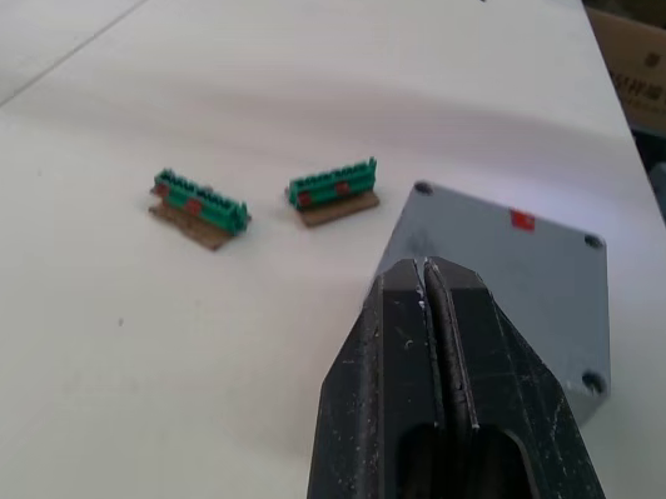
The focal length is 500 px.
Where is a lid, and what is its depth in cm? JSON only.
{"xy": [526, 262], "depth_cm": 18.1}
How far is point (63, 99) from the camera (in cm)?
28.9
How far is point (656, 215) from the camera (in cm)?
30.7
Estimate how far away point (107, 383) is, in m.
0.177
